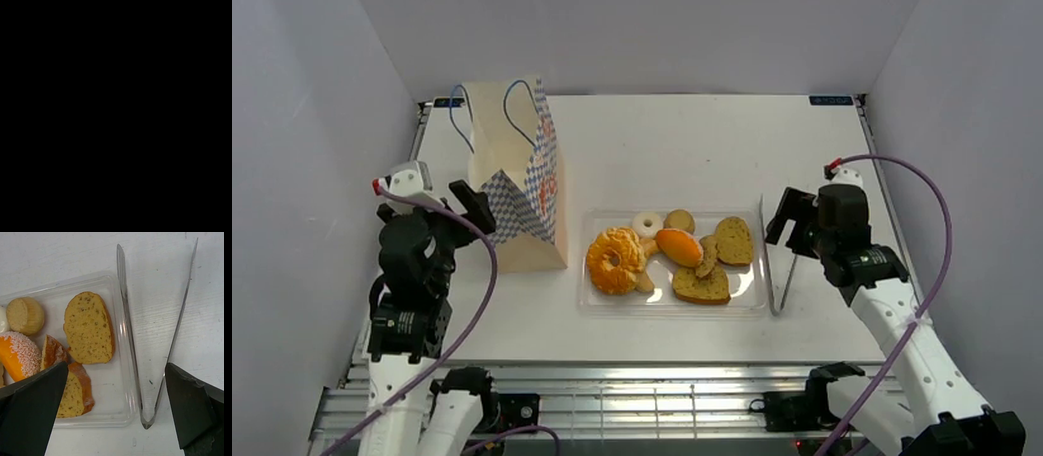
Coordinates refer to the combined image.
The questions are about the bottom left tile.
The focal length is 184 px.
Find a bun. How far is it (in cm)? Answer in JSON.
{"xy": [25, 315], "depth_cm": 29.3}
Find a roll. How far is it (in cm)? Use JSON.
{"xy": [16, 355], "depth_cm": 26.0}
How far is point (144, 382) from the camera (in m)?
0.289
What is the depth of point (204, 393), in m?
0.084
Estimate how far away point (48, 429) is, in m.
0.115
